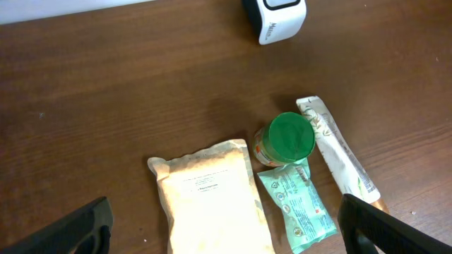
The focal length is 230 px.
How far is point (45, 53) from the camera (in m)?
0.364
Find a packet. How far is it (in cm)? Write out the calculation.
Position in the image: (207, 190)
Endpoints: (166, 215), (258, 195)
Apparent size = √((258 - 166)² + (215 - 195)²) = 94 px
Actual size ≈ 13.3 cm
Distance = focal length · actual size / apparent size = 230 · 13.3 / 94 = 32.5 cm
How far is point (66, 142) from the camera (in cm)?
33.3
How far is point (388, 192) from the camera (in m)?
0.392
